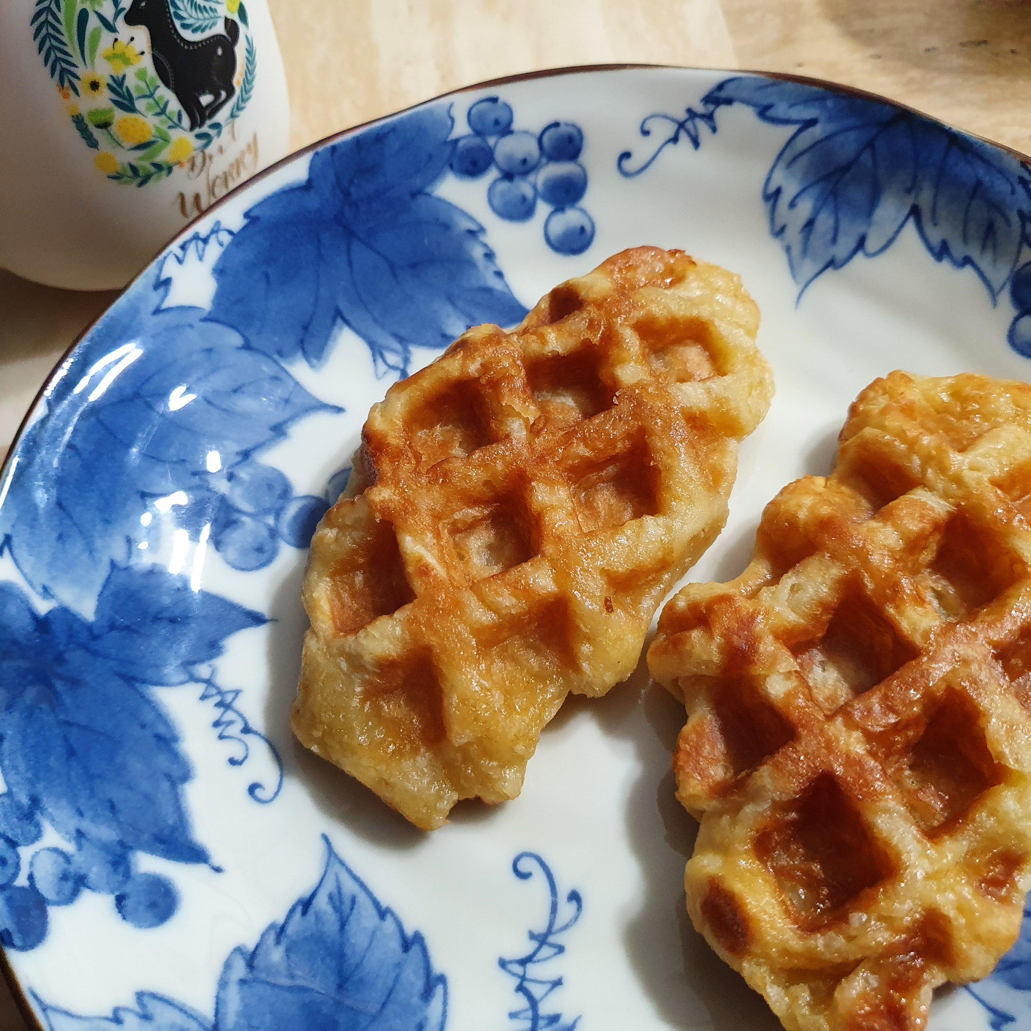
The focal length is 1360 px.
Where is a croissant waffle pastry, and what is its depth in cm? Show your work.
Position in the image: (524, 524)
Opposite edges: (346, 767), (713, 268)
Size in pixels = sqrt((713 - 346)^2 + (767 - 268)^2) = 619 px
Physical size ≈ 11.0 cm
Distance = focal length * physical size / size in pixels = 1360 * 11.0 / 619 = 24.2 cm
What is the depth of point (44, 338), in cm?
30.9
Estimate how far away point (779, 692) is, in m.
0.22
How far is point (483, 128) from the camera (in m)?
0.29
